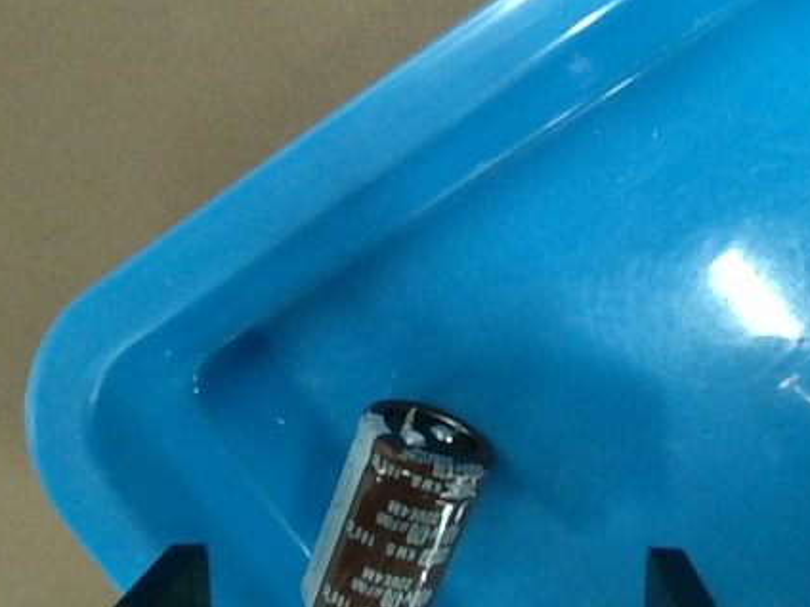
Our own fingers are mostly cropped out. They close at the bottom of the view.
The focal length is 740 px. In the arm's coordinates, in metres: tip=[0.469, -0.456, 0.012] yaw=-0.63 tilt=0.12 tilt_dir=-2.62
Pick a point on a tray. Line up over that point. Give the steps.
Tray: at (430, 130)
Where the gripper would land: (427, 589)
Gap right in the image ~ 0.005 m
Gap up in the image ~ 0.099 m
Image right, in the arm's axes = (cos(yaw), sin(yaw)) = (cos(-0.63), sin(-0.63)) = (0.808, -0.589)
Image up, in the arm's axes = (-sin(yaw), cos(yaw)) = (0.589, 0.808)
Move = gap right * image right + gap up * image up = 0.005 * (0.808, -0.589) + 0.099 * (0.589, 0.808) = (0.062, 0.077) m
Target = tip + move = (0.469, -0.456) + (0.062, 0.077) = (0.531, -0.379) m
Distance to move = sqrt(0.062**2 + 0.077**2) = 0.099 m
Lined up before moving (within 0.02 m)? 0.099 >= 0.02, so no
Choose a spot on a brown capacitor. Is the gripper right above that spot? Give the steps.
Brown capacitor: at (398, 525)
Where the gripper would land: (427, 589)
Gap right in the image ~ -0.005 m
Gap up in the image ~ 0.021 m
Image right, in the arm's axes = (cos(yaw), sin(yaw)) = (cos(-0.63), sin(-0.63)) = (0.808, -0.589)
Image up, in the arm's axes = (-sin(yaw), cos(yaw)) = (0.589, 0.808)
Move = gap right * image right + gap up * image up = -0.005 * (0.808, -0.589) + 0.021 * (0.589, 0.808) = (0.008, 0.020) m
Target = tip + move = (0.469, -0.456) + (0.008, 0.020) = (0.477, -0.436) m
Distance to move = sqrt(0.008**2 + 0.020**2) = 0.022 m
Lined up (within 0.02 m)? 0.022 >= 0.02, so no
